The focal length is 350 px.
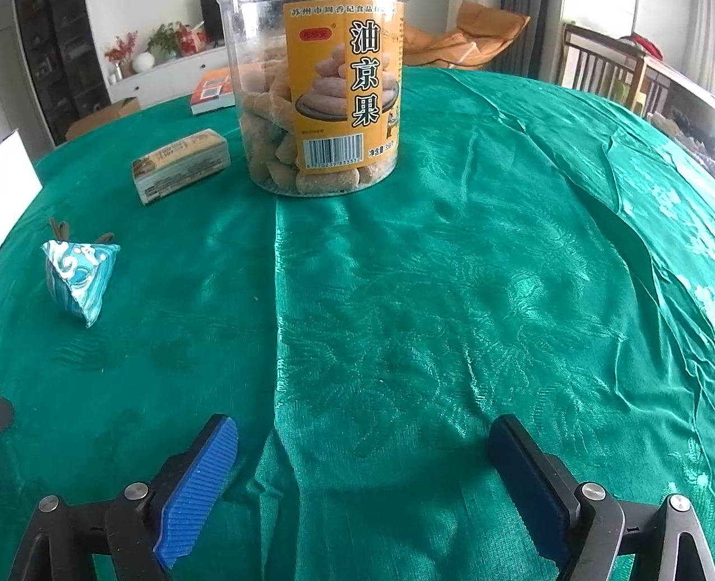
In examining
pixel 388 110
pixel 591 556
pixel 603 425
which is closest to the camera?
pixel 591 556

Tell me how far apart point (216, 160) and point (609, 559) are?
0.291 metres

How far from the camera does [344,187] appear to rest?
20.4 cm

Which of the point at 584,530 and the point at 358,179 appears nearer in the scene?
the point at 584,530

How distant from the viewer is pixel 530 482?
7.7 cm

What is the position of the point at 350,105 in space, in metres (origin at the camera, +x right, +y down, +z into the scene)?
(-0.004, -0.100, 0.166)

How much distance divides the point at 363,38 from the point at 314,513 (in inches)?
8.12

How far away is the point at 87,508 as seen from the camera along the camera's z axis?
0.055 metres

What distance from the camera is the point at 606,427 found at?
0.111 meters

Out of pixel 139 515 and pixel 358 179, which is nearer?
pixel 139 515

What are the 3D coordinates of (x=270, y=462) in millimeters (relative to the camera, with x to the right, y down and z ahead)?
(-32, 62, 112)

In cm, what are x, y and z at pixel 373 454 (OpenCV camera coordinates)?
(0.6, 5.9, 11.3)

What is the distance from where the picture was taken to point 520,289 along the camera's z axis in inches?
6.20

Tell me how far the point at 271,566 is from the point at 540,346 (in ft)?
0.465

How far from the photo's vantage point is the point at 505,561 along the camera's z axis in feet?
0.277

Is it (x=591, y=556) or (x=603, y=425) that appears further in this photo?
(x=603, y=425)

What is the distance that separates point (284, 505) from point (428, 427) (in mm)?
61

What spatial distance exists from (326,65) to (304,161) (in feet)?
0.197

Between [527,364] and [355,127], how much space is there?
150 millimetres

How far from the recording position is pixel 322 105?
16.5 centimetres

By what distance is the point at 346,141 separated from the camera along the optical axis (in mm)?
182

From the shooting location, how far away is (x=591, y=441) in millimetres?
109

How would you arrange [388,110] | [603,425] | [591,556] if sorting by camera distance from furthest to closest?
[388,110]
[603,425]
[591,556]
